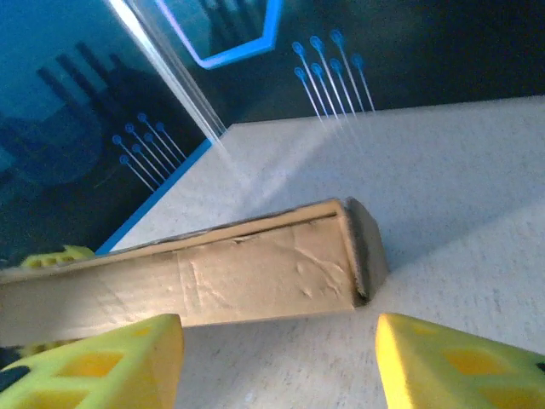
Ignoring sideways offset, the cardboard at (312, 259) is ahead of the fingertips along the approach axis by 6.9 cm.
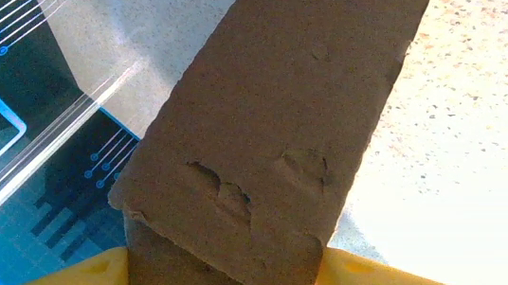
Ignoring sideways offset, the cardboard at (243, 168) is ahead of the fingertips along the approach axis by 0.6 cm.
